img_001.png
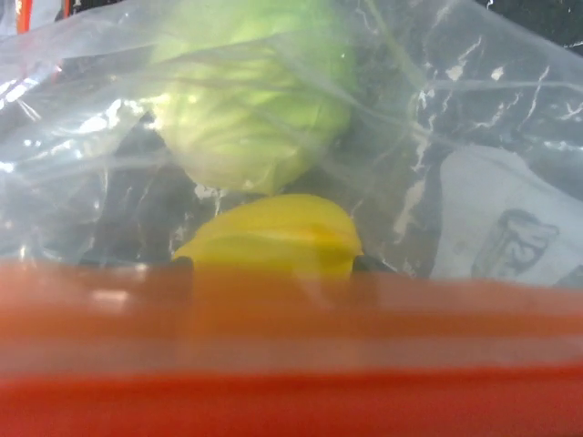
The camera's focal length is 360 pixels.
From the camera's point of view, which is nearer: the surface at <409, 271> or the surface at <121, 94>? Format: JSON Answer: {"value": "surface at <409, 271>"}
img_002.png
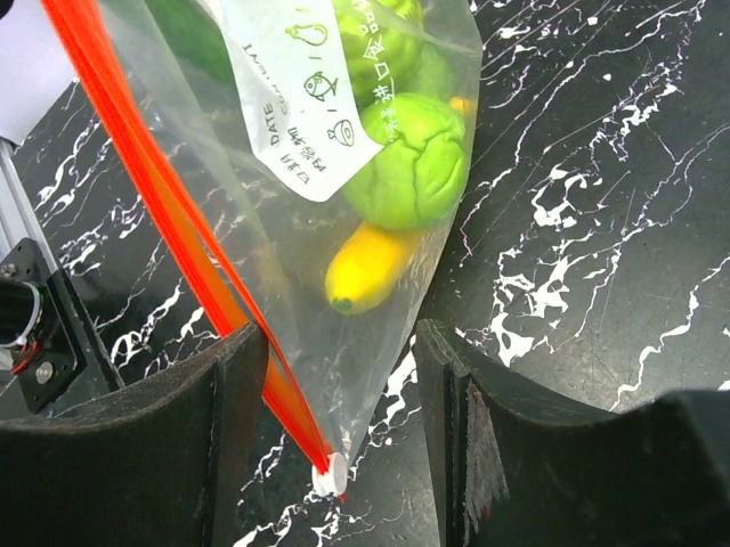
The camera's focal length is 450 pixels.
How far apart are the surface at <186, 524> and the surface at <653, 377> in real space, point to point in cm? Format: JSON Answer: {"value_cm": 23.8}
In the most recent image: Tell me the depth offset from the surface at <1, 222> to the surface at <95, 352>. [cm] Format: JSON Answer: {"value_cm": -13.4}
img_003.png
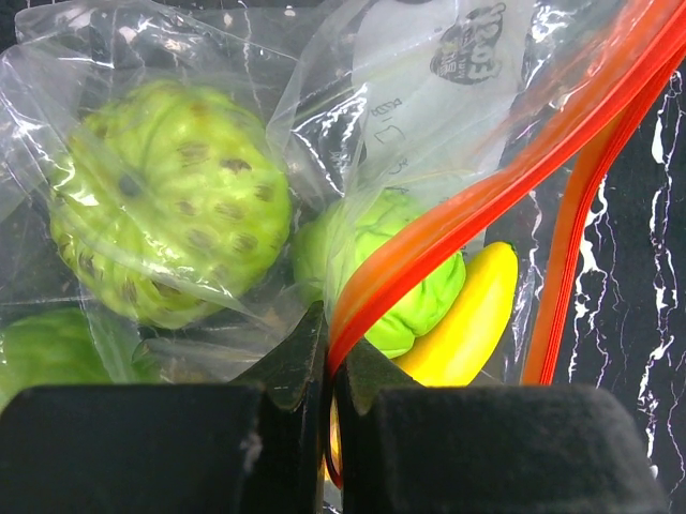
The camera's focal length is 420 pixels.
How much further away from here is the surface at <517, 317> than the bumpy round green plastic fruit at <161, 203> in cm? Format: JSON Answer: {"value_cm": 10.7}
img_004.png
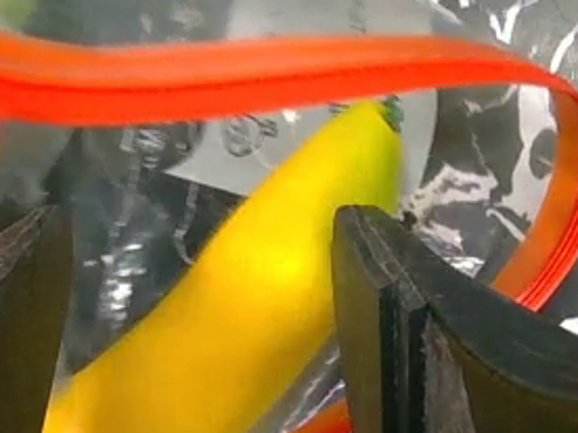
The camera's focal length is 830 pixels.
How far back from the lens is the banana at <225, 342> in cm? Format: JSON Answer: {"value_cm": 15.6}
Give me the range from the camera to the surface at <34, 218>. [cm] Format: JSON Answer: {"value_cm": 13.3}
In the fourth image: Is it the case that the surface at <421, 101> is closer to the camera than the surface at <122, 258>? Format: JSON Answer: {"value": true}
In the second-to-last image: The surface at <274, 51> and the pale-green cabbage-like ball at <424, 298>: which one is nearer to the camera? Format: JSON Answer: {"value": "pale-green cabbage-like ball at <424, 298>"}
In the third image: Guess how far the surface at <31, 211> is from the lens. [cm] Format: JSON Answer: {"value_cm": 16.5}
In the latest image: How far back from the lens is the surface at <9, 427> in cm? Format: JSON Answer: {"value_cm": 11.2}
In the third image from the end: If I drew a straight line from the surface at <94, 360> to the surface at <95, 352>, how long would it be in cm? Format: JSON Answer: {"value_cm": 0.7}
